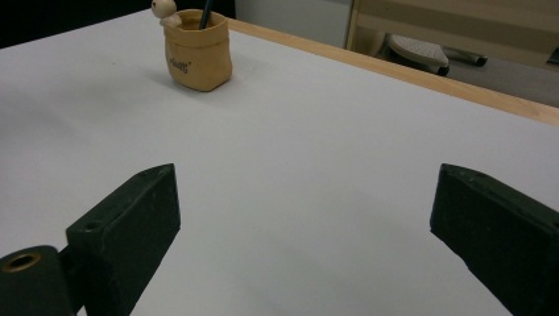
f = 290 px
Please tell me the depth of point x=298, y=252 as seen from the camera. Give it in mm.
Looks like 203 millimeters.
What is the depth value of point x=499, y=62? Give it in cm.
Around 184 centimeters.
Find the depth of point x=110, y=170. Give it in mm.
Approximately 261 millimeters.
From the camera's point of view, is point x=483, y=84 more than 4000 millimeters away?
No.
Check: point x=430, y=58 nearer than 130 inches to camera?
Yes.
